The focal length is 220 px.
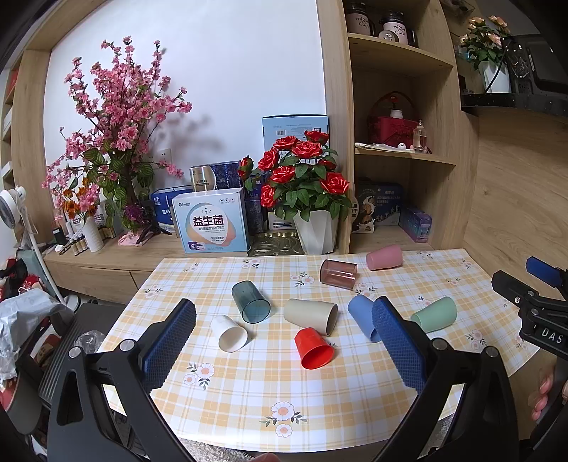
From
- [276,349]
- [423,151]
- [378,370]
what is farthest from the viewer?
[423,151]

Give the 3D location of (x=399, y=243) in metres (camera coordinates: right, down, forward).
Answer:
(0.487, 0.030, 0.817)

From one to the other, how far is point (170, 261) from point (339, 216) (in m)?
0.630

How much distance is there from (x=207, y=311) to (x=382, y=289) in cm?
46.7

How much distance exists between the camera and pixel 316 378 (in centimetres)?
33.8

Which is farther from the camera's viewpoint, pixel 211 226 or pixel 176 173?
pixel 176 173

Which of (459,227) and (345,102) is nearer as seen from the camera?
(345,102)

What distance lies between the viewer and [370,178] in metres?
0.941

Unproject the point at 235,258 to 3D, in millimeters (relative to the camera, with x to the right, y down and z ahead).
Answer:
(-160, 76, 739)

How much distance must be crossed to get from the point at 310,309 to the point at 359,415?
0.240 metres

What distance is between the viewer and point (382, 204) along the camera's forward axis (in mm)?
923

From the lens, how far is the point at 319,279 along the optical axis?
614 mm

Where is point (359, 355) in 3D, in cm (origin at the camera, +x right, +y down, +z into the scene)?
(15.4, 23.9, 37.4)

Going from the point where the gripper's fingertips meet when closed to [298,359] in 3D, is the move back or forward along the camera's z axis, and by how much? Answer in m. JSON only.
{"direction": "forward", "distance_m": 0.251}

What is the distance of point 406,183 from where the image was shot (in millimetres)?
938

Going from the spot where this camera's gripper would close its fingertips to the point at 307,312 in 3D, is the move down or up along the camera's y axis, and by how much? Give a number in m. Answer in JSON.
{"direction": "down", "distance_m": 0.121}

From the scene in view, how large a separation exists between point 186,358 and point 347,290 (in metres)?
0.433

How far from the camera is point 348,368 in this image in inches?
13.79

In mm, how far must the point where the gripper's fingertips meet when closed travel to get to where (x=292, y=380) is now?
309

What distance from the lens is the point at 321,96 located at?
813mm

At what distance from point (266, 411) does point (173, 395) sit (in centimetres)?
17.8

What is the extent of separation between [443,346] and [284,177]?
0.534 metres

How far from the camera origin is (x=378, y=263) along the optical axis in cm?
61.2

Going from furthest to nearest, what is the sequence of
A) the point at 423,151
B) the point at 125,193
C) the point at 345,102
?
the point at 125,193, the point at 423,151, the point at 345,102

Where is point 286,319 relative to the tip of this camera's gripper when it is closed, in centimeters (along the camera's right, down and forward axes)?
(0.9, 15.2, 33.5)

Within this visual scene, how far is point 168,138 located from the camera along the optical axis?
0.909 meters

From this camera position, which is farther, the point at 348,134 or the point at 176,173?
the point at 176,173
